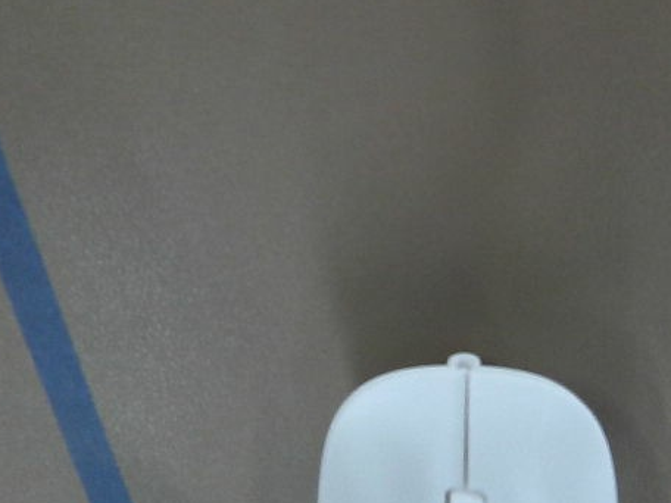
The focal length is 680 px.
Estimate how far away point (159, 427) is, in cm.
15.2
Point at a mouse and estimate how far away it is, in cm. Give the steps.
Location: (468, 493)
Opposite edges: (318, 485), (615, 485)
Size in the image = 615 - 318 = 297 px
Physical size ~ 5.6 cm
Depth = focal length * physical size / size in the image = 680 * 5.6 / 297 = 12.8 cm
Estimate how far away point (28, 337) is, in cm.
14.5
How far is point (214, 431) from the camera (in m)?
0.151
